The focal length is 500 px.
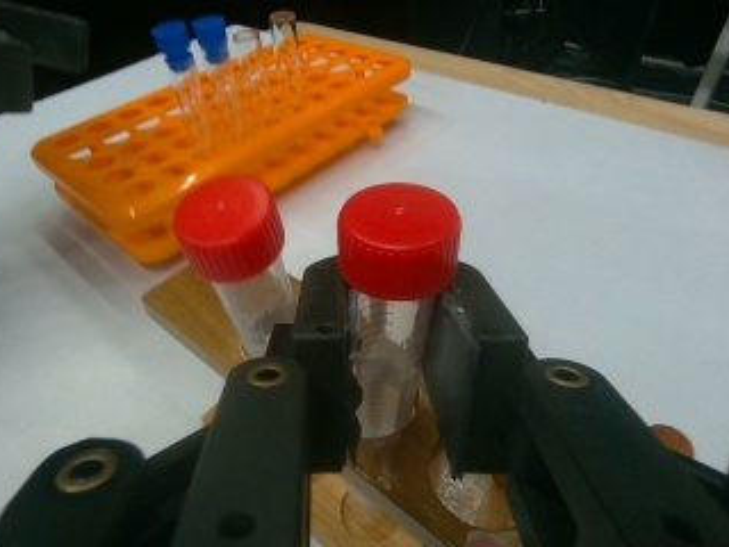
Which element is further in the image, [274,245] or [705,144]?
[705,144]

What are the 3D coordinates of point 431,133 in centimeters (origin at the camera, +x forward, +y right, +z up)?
(38.0, 5.1, 10.7)

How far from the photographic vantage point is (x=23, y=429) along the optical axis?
20.8 cm

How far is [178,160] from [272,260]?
0.212 meters

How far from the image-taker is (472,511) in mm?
79

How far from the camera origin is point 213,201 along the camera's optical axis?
96 millimetres

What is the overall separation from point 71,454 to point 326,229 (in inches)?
9.90

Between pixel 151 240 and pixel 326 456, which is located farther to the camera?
pixel 151 240

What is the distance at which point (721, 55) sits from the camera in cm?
136.4

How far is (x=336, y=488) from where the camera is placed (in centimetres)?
16.9

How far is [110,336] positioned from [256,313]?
0.616 ft

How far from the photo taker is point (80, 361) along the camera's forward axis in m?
0.233

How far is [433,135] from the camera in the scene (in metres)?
0.378

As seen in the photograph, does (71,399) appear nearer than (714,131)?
Yes

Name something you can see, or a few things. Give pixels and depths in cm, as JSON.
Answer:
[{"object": "red-capped tube", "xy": [395, 301], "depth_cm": 7.5}]

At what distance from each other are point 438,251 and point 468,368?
0.018 m

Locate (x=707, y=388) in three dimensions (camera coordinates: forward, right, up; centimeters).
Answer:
(21.4, 14.3, -4.8)

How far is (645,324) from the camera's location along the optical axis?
239 mm
